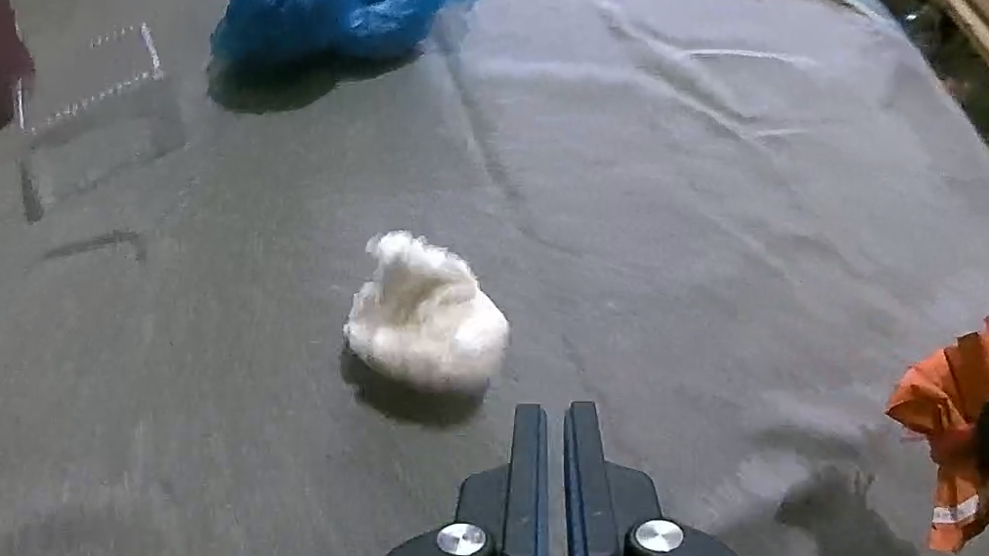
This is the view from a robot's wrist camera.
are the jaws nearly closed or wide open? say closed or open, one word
closed

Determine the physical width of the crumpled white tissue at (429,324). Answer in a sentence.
From the image, the width of the crumpled white tissue at (429,324) is estimated at 0.052 metres.

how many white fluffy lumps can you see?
just one

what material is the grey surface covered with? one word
fabric

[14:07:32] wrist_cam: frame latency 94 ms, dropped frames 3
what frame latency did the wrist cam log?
94 ms

